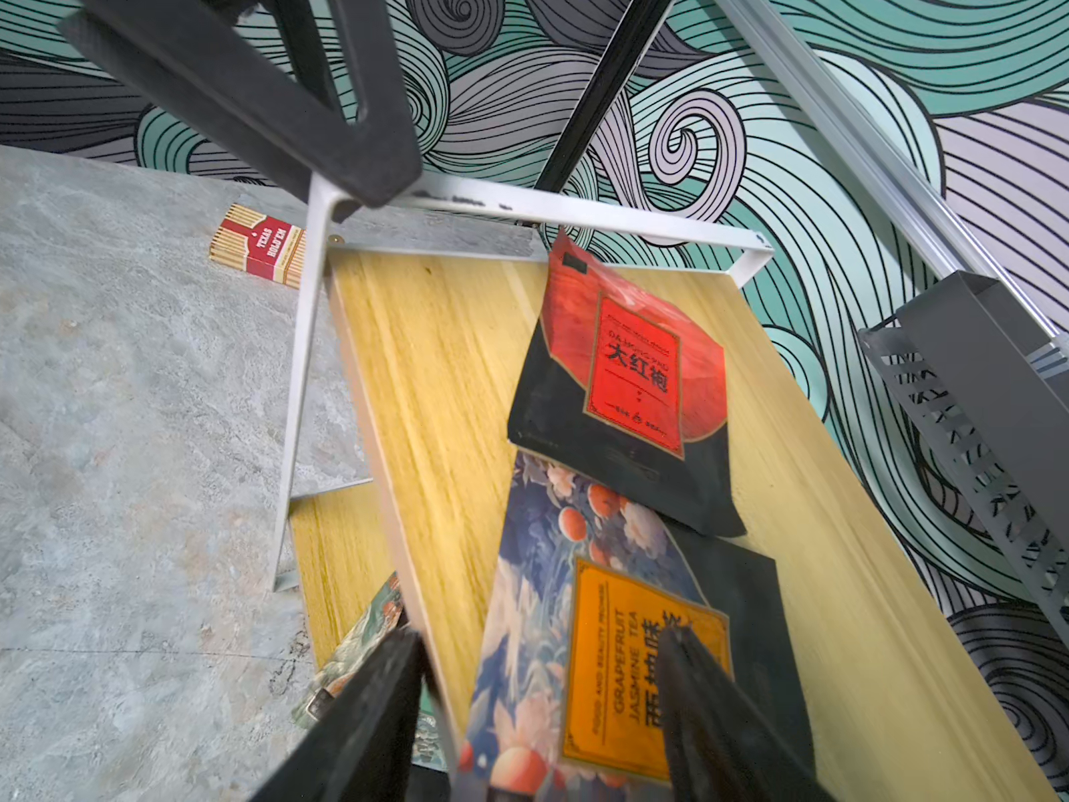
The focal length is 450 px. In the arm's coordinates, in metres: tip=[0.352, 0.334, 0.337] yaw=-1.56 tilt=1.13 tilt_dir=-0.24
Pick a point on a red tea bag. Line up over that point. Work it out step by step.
Red tea bag: at (633, 375)
Going straight down, the gripper lands at: (533, 652)
Error right in the image ≈ 0.036 m
Error up in the image ≈ 0.079 m
Image right, in the arm's axes = (cos(yaw), sin(yaw)) = (cos(-1.56), sin(-1.56)) = (0.011, -1.000)
Image up, in the arm's axes = (-sin(yaw), cos(yaw)) = (1.000, 0.011)
Move = error right · image right + error up · image up = 0.036 · (0.011, -1.000) + 0.079 · (1.000, 0.011) = (0.079, -0.035) m
Target = tip + move = (0.352, 0.334) + (0.079, -0.035) = (0.431, 0.299) m
Length of the move = √(0.079² + (-0.035)²) = 0.086 m
Lined up to begin with (within 0.02 m)? 0.086 ≥ 0.02, so no
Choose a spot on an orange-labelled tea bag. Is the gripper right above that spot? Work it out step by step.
Orange-labelled tea bag: at (633, 666)
Going straight down, the gripper lands at: (533, 652)
Error right in the image ≈ 0.024 m
Error up in the image ≈ -0.001 m
Image right, in the arm's axes = (cos(yaw), sin(yaw)) = (cos(-1.56), sin(-1.56)) = (0.011, -1.000)
Image up, in the arm's axes = (-sin(yaw), cos(yaw)) = (1.000, 0.011)
Move = error right · image right + error up · image up = 0.024 · (0.011, -1.000) + (-0.001) · (1.000, 0.011) = (-0.001, -0.024) m
Target = tip + move = (0.352, 0.334) + (-0.001, -0.024) = (0.351, 0.310) m
Length of the move = √((-0.001)² + (-0.024)²) = 0.024 m
Lined up (within 0.02 m)? 0.024 ≥ 0.02, so no
